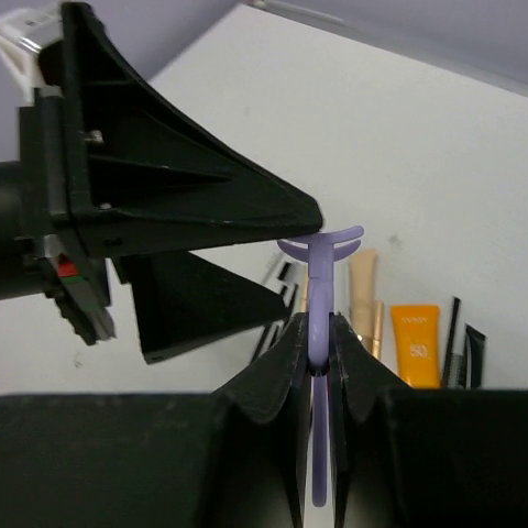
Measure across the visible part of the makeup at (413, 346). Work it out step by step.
True size: about 3.6 cm
Edge pixels: (396, 346), (438, 346)
Apparent size = 438 - 396 = 42 px
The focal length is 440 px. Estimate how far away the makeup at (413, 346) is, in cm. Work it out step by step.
Depth = focal length * true size / apparent size = 440 * 3.6 / 42 = 37.7 cm
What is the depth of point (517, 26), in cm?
50.0
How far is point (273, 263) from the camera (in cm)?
46.6
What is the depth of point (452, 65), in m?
0.571
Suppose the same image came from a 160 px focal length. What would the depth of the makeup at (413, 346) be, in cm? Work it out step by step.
Depth = focal length * true size / apparent size = 160 * 3.6 / 42 = 13.7 cm
